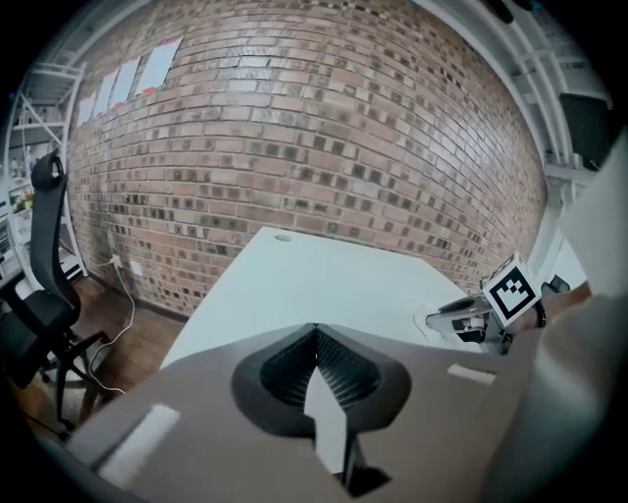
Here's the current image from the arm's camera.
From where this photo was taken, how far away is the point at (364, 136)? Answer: 0.456m
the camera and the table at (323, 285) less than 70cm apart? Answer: yes
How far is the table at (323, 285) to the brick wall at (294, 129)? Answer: 0.527m
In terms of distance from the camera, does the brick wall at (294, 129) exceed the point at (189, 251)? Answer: no
